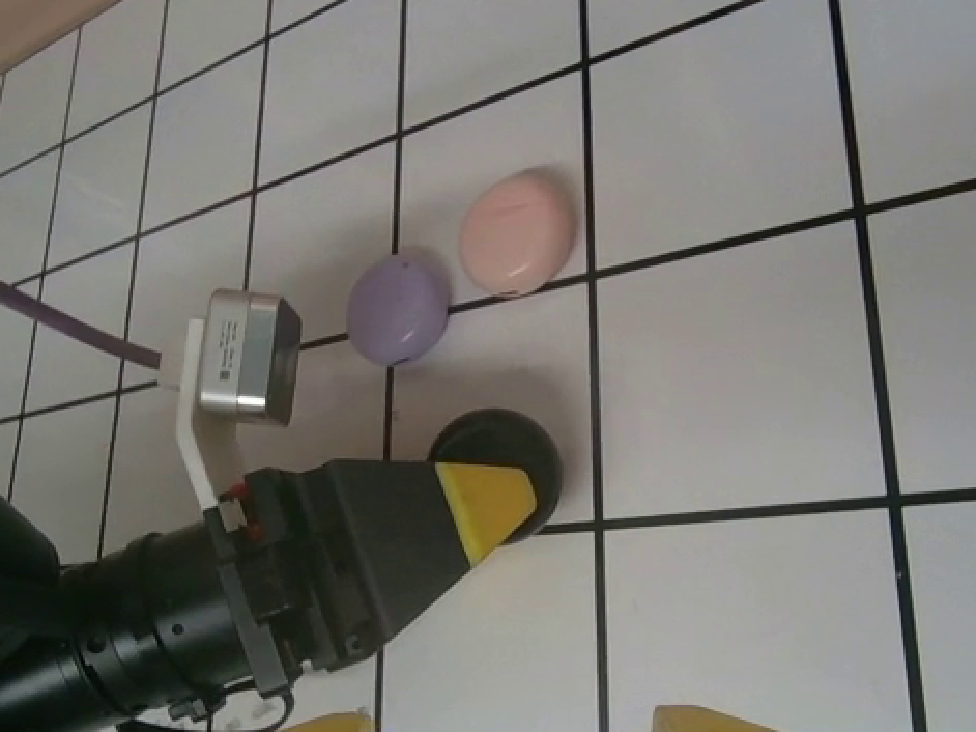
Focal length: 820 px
Edge to edge, the pink case seen at (x=517, y=231) spans 2.0 inches.
Relative to the camera, the tile seen at (x=744, y=359) sits at a depth of 11.3 inches.
To grasp the tile seen at (x=744, y=359), the gripper must open about 3.7 inches.
The vector from the black charging case seen at (x=512, y=448) to the lilac case seen at (x=396, y=307) has a length of 3.9 inches.
The depth at the black charging case seen at (x=512, y=448) is 11.4 inches.
